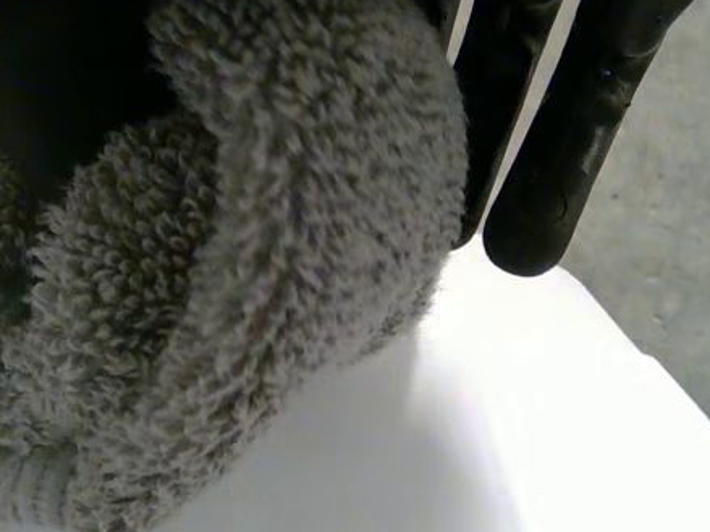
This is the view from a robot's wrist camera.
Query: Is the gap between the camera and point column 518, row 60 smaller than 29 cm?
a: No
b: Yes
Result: b: Yes
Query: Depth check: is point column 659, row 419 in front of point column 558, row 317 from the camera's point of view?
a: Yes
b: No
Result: a: Yes
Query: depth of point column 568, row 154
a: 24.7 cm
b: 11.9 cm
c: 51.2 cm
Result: b: 11.9 cm
